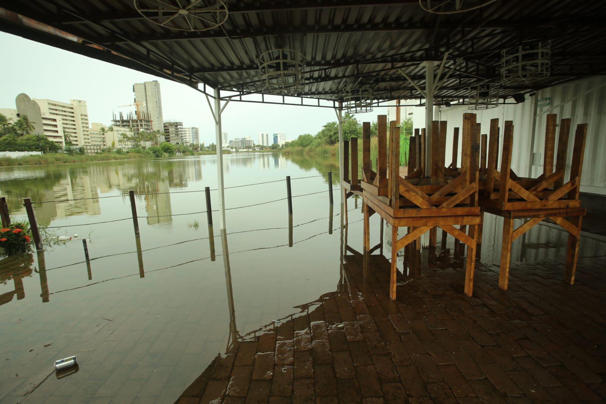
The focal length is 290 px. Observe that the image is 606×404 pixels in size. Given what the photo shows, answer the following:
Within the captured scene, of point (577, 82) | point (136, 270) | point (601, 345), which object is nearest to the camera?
point (601, 345)

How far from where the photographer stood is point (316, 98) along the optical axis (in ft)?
37.6

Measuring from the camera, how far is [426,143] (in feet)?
21.2

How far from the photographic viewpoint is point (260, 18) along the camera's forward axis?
4.98 meters

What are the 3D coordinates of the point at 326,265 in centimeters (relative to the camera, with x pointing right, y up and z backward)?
(42, -115, -532)

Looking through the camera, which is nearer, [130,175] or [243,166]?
[130,175]

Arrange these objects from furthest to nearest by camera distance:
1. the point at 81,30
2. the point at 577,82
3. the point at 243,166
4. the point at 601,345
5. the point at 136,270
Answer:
the point at 243,166 → the point at 577,82 → the point at 136,270 → the point at 81,30 → the point at 601,345

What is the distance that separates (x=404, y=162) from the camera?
23.3 m

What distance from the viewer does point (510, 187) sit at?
3.68m

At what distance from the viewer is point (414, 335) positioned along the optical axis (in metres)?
3.01

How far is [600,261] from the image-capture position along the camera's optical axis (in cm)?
480

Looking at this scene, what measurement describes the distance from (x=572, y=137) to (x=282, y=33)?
11625 millimetres

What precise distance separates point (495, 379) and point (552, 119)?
3.50 metres

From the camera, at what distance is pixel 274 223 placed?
925 cm

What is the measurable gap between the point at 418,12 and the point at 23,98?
2580 inches

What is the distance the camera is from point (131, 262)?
6.05m

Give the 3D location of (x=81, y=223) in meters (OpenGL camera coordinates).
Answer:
(-8.27, -0.79, -10.95)

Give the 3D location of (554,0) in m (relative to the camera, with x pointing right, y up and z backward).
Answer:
(4.21, 3.37, -4.90)

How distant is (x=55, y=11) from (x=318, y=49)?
15.4 ft

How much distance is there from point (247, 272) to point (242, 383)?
2.71 meters

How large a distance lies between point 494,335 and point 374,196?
236 cm

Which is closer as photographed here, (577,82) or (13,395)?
(13,395)
